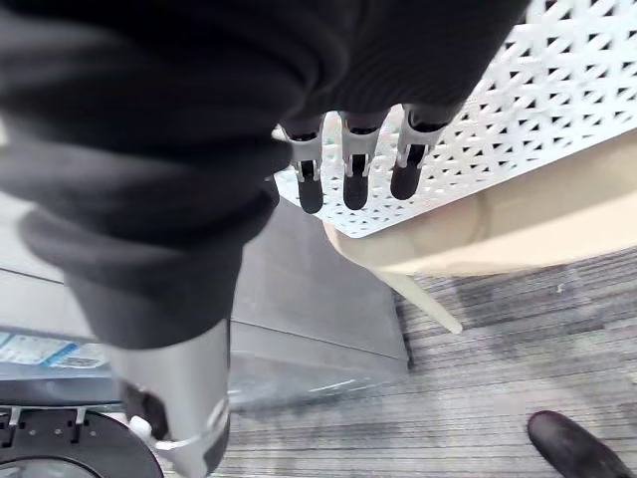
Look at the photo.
<question>Out of the spot at (330, 100) and the spot at (182, 67), which is closer in?</question>
<answer>the spot at (182, 67)</answer>
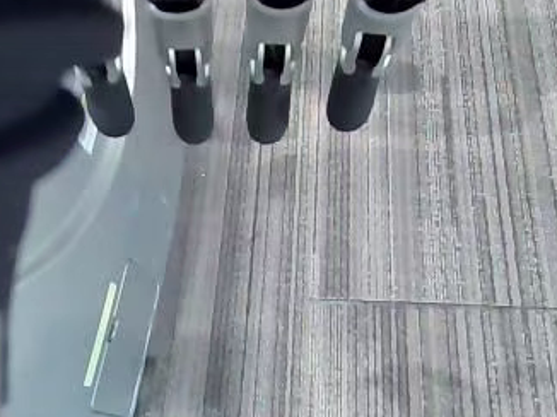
<question>Out of the spot at (318, 122) and the spot at (428, 264), which is closer in?</question>
<answer>the spot at (428, 264)</answer>
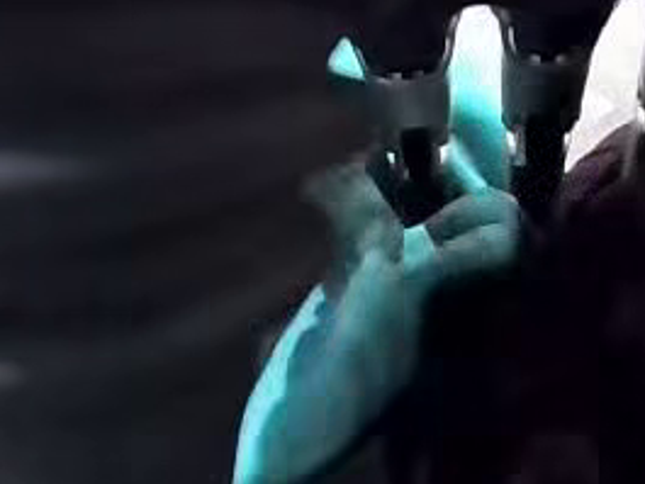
<question>Out of the spot at (407, 302) and the spot at (225, 402), which is closer in?</question>
<answer>the spot at (225, 402)</answer>
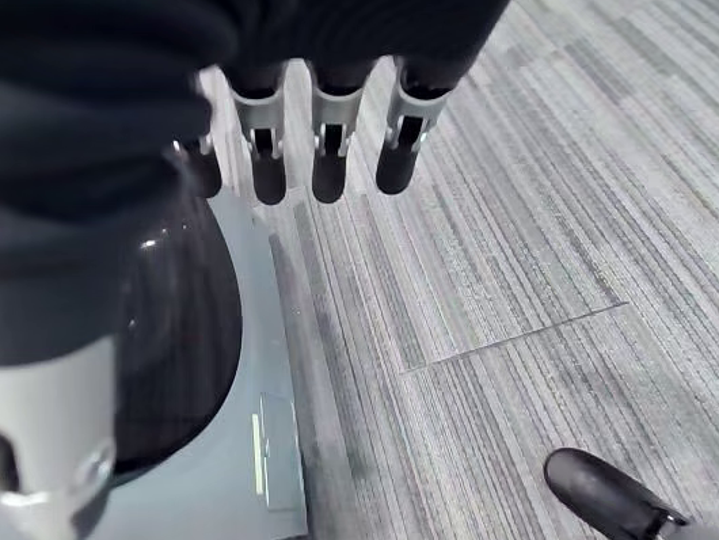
<question>Out of the spot at (529, 235) and the spot at (277, 471), which is closer in?</question>
<answer>the spot at (277, 471)</answer>
